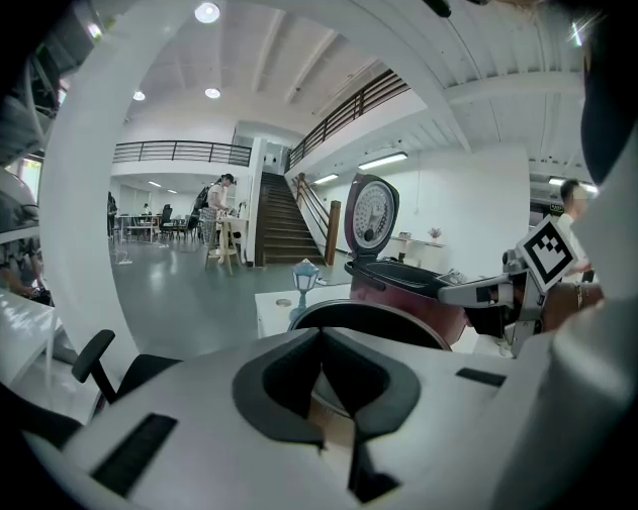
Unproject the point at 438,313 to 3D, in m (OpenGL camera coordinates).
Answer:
(0.244, -0.120, -0.255)

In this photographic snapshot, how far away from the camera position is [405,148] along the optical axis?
96.17 inches

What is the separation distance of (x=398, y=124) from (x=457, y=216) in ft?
5.53

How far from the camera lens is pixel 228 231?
2.06m

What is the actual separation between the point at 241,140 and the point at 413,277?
21.159 ft

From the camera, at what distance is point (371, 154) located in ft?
9.76

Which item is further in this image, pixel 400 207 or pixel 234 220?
pixel 400 207

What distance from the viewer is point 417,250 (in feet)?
7.87

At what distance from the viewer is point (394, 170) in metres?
2.94

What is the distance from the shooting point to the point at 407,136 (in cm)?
204.8

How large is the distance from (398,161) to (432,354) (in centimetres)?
387.6

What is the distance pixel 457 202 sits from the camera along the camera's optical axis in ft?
6.29

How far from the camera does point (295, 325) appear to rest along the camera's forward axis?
22.1cm

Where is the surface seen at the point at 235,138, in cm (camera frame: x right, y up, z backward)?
(-295.6, 410.2, -420.0)

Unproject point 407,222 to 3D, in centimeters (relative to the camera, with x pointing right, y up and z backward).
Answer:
(178.2, 64.8, -277.7)

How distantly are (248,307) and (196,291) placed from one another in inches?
27.37

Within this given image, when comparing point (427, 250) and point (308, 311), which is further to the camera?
point (427, 250)

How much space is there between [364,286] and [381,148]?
11.293 ft

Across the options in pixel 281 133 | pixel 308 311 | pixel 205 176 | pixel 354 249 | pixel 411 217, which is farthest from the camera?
pixel 281 133

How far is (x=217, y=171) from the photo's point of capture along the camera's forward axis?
4.24m

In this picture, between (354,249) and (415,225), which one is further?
(415,225)

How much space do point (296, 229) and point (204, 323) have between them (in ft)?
9.23

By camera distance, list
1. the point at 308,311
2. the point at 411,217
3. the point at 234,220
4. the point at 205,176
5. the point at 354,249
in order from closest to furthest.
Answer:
the point at 308,311 < the point at 354,249 < the point at 234,220 < the point at 411,217 < the point at 205,176
